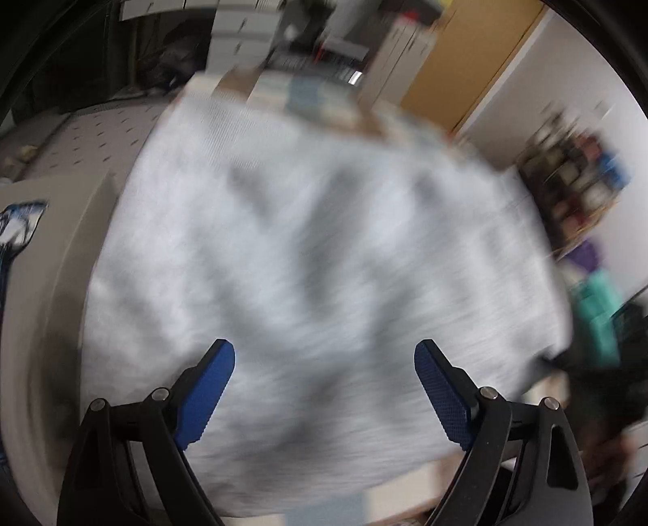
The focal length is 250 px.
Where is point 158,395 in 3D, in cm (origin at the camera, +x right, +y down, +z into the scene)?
(-5.9, 4.4, 6.5)

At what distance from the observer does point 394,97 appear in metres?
1.153

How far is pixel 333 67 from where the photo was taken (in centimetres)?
84.6

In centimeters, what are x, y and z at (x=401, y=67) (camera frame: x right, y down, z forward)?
(41.7, -113.0, 96.3)

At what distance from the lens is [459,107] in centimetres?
152.7

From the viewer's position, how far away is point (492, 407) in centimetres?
6.0

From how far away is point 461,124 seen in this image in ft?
5.498

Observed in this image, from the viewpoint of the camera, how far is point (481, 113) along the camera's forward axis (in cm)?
151.3

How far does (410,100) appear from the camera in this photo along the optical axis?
5.061 feet

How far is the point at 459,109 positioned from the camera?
1.551 m

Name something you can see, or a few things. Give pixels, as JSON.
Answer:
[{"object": "cluttered shelf", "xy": [575, 170]}, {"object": "teal garment", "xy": [595, 308]}, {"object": "blue plaid cloth", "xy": [16, 227]}, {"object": "large light grey sweatshirt", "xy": [316, 242]}]
